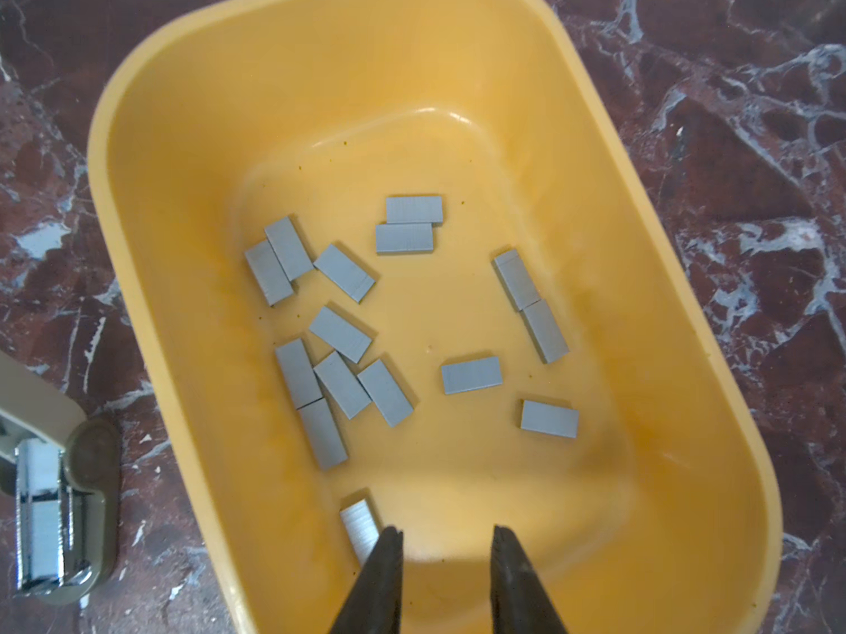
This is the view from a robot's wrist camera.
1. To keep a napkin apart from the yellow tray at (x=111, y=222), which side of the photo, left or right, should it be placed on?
right
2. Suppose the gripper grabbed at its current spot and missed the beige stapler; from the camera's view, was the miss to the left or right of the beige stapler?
right
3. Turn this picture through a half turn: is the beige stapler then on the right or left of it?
right
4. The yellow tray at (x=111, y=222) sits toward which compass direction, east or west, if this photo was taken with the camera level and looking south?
east
